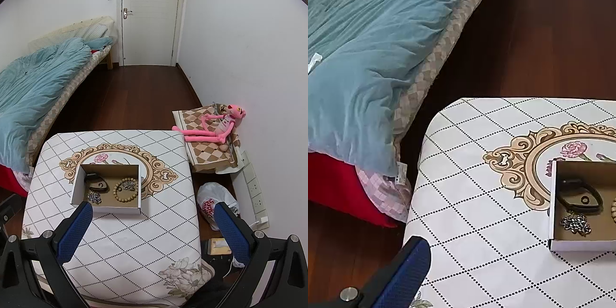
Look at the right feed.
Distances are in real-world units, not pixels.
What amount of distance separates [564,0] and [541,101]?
5.542 feet

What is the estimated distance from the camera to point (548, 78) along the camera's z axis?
47.72 inches

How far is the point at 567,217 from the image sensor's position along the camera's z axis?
0.378 m

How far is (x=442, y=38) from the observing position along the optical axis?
0.797 metres

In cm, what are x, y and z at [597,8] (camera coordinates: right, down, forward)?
(92.6, -110.1, 154.6)

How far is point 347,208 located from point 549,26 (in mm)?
1516

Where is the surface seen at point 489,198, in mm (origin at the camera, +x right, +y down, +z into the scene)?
(46, 75, 442)

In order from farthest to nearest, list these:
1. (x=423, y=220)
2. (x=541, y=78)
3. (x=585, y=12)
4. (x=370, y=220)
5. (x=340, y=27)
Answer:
(x=585, y=12) > (x=541, y=78) > (x=340, y=27) > (x=370, y=220) > (x=423, y=220)

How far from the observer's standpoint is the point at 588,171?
0.368 m

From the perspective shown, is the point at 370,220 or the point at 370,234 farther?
the point at 370,234

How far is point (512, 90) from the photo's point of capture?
1.222 metres

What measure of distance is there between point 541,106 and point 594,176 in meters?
0.207

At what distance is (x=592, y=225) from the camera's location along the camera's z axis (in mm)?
362

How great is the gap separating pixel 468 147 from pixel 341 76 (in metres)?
0.315

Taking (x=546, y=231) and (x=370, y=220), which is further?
(x=370, y=220)

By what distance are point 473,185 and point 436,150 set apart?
0.372 feet

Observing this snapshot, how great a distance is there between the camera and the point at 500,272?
368mm

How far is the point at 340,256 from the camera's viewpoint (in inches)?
38.65

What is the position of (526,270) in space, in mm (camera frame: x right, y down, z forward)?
(89, 175, 358)

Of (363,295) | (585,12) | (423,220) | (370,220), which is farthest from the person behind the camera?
(585,12)

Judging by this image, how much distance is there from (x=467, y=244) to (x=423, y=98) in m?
0.440

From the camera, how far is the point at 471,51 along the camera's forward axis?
1.484 metres

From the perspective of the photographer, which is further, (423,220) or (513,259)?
(423,220)
